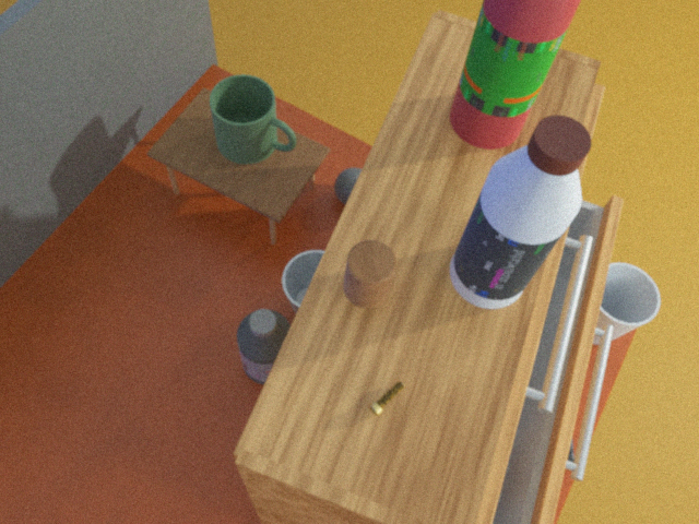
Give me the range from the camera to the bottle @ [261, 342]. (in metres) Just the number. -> 0.778
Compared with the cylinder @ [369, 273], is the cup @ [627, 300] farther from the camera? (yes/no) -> yes
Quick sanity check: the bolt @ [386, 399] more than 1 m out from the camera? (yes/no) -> no
